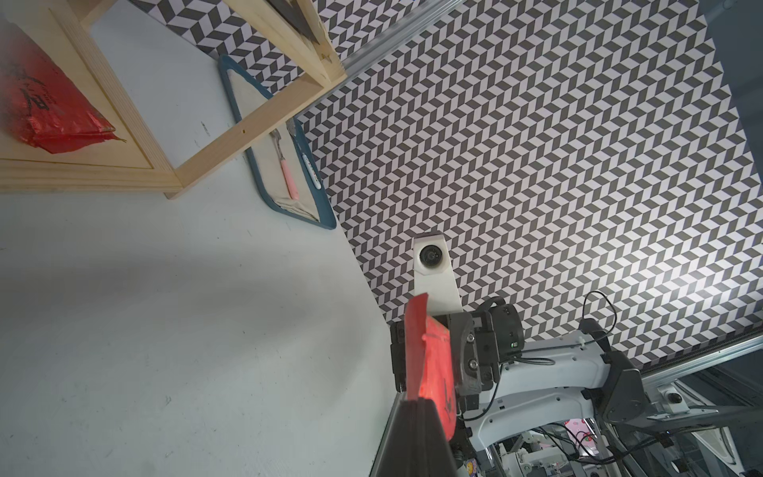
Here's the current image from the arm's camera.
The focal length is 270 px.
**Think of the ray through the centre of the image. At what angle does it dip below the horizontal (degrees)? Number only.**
14

